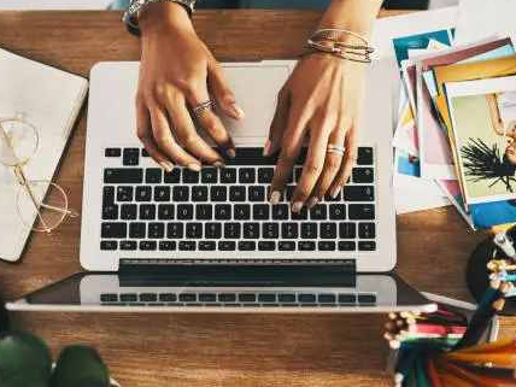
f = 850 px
distance camera to the laptop keyboard at (230, 207) - 84 centimetres
point-to-point distance the laptop keyboard at (230, 207)–the eyeglasses at (33, 192) - 20 centimetres
measured distance the laptop at (229, 216) to the spot at pixel (334, 165) - 11 centimetres
the laptop at (229, 216) depth estimate - 84 centimetres
the spot at pixel (203, 107) to the spot at pixel (3, 273) dist - 26 centimetres
camera range to the eyeglasses at (33, 192) - 86 centimetres
depth to the spot at pixel (334, 165) - 83 centimetres
measured depth of the spot at pixel (203, 107) - 84 centimetres
